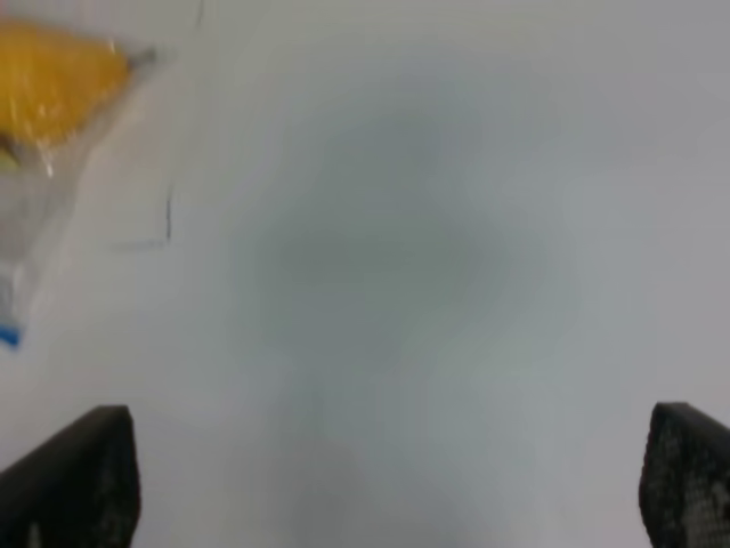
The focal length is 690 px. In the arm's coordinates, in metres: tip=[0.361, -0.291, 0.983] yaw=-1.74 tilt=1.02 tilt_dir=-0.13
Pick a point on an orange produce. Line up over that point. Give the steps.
Orange produce: pixel (59, 74)
Going straight down, the gripper lands: below the image
Error right in the image ~ -0.212 m
Error up in the image ~ 0.349 m
Image right, in the arm's axes = (cos(yaw), sin(yaw)) = (cos(-1.74), sin(-1.74)) = (-0.168, -0.986)
Image up, in the arm's axes = (-sin(yaw), cos(yaw)) = (0.986, -0.168)
Move = error right * image right + error up * image up = -0.212 * (-0.168, -0.986) + 0.349 * (0.986, -0.168) = (0.380, 0.150) m
Goal = tip + move = (0.361, -0.291) + (0.380, 0.150) = (0.741, -0.141) m
Length of the move = sqrt(0.380**2 + 0.150**2) = 0.409 m
Lined up before moving (within 0.02 m)? 0.409 >= 0.02, so no
